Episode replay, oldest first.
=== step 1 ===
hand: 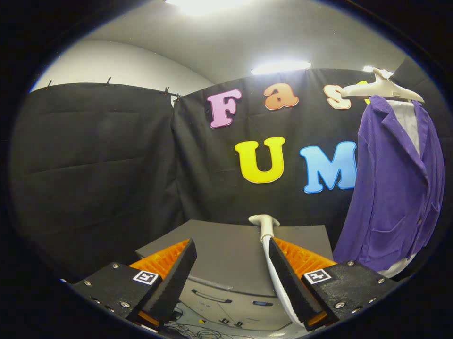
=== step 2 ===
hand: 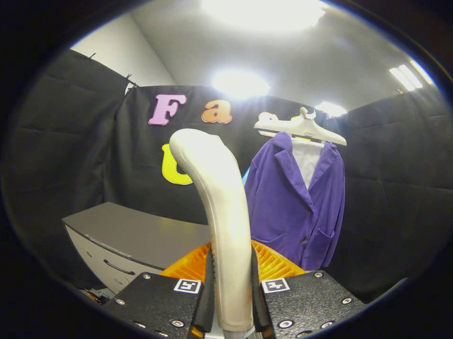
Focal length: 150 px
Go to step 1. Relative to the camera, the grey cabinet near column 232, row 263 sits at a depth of 294 millimeters.
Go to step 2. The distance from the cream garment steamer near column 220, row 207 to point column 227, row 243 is 32 millimeters.
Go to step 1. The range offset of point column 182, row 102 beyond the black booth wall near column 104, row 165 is 451 millimeters.
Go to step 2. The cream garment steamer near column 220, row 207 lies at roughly 112 millimeters from the camera.
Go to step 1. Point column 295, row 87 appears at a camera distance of 830 millimeters.
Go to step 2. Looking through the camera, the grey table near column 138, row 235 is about 507 millimeters away.
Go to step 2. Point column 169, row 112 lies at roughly 1026 millimeters from the camera.
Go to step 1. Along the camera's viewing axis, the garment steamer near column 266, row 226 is 412 millimeters out.
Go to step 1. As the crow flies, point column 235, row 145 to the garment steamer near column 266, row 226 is 676 millimeters.
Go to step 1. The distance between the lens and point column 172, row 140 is 1097 millimeters.
